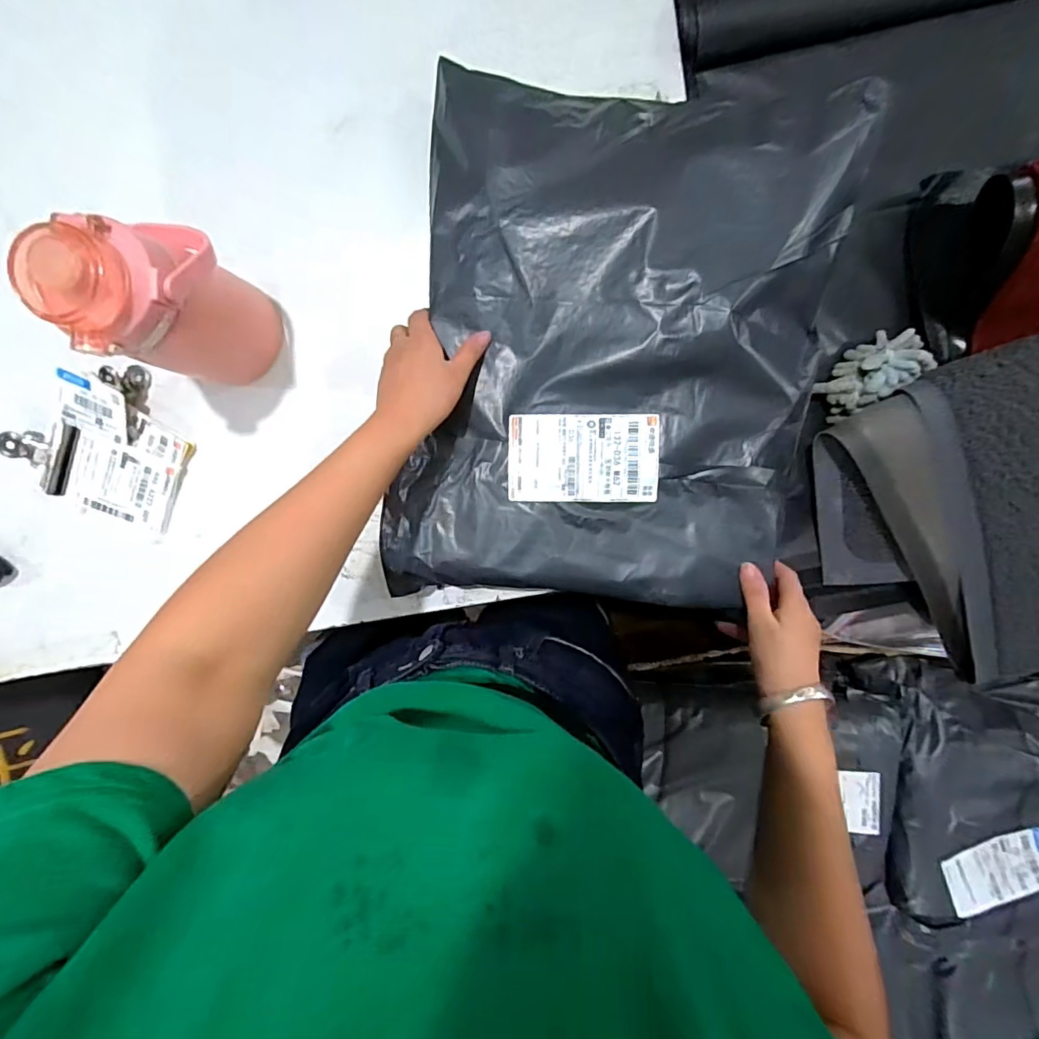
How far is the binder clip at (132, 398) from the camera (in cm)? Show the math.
Endpoints: (101, 366), (135, 442)
Real size ~ 8.3 cm
Size in the image = sqrt((135 - 101)**2 + (442 - 366)**2) = 83 px
Focal length ~ 530 px
Distance from the camera = focal length * real size / size in the image = 530 * 8.3 / 83 = 53.0 cm
